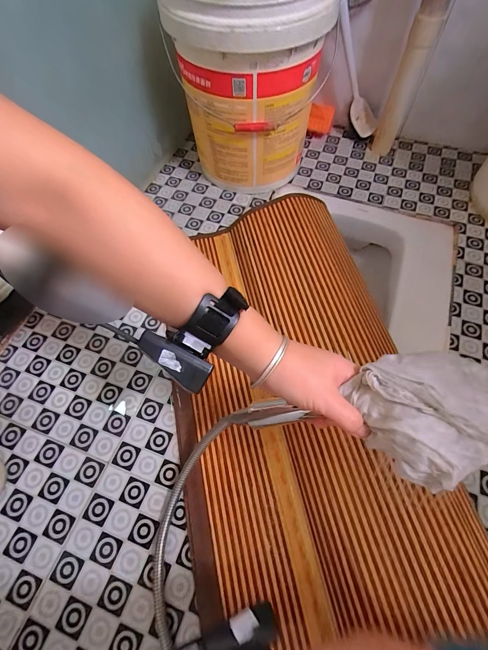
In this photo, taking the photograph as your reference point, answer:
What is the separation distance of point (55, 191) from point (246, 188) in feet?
1.860

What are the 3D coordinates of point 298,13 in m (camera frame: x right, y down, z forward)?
(0.079, -0.438, 0.439)

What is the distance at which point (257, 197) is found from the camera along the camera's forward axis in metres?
0.719

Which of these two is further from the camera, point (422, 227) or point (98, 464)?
point (422, 227)

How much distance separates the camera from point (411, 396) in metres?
0.233

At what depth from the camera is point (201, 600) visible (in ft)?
1.159

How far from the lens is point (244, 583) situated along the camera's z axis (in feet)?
1.140

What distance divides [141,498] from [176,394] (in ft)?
0.515

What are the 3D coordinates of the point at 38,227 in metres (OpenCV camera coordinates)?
(-0.146, -0.068, 0.216)

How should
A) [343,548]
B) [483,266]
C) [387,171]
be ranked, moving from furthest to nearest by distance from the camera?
[387,171] > [483,266] > [343,548]

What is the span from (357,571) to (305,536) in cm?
6.9

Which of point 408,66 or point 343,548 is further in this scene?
point 408,66

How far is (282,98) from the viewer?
542 mm

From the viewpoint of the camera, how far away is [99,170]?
22.2cm

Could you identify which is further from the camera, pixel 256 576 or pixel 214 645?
pixel 256 576

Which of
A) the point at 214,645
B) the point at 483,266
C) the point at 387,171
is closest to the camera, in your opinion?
the point at 214,645

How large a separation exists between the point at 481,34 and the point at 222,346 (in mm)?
946

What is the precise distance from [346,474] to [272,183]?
62.1cm

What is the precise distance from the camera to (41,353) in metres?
0.539

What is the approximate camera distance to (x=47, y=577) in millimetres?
376

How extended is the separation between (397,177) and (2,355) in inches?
36.56

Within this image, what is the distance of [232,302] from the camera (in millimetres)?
250

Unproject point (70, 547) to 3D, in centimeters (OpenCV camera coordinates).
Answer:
(-23.6, 30.7, 39.0)
